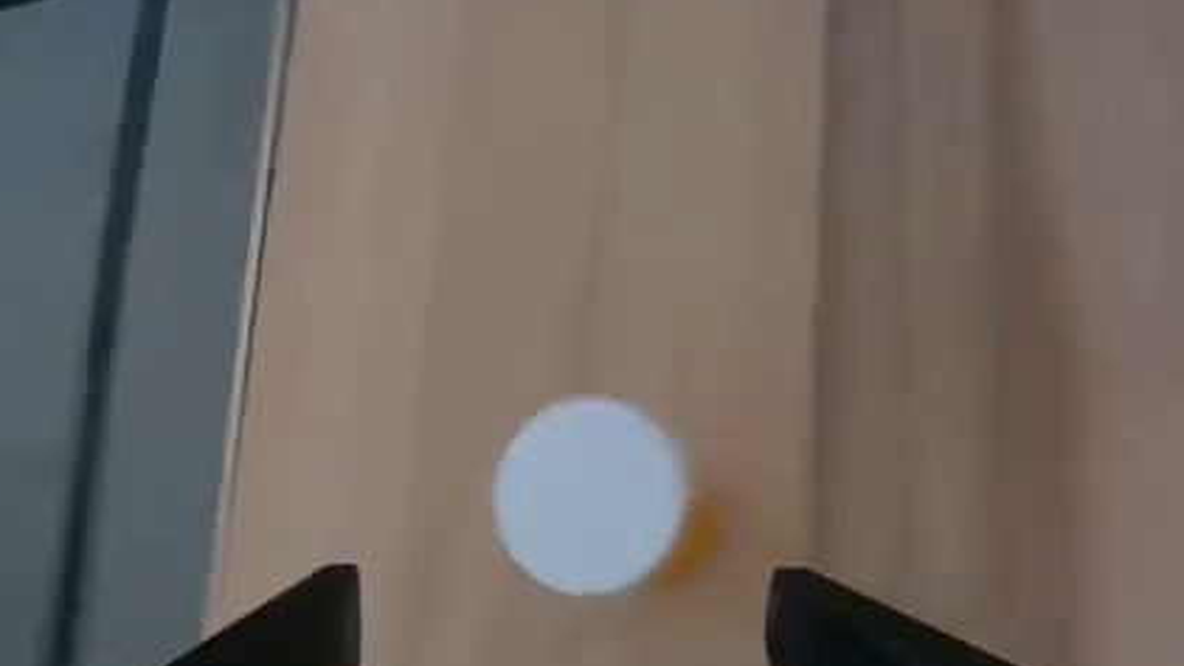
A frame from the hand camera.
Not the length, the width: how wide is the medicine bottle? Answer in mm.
47 millimetres.
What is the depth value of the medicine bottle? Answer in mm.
207 millimetres.
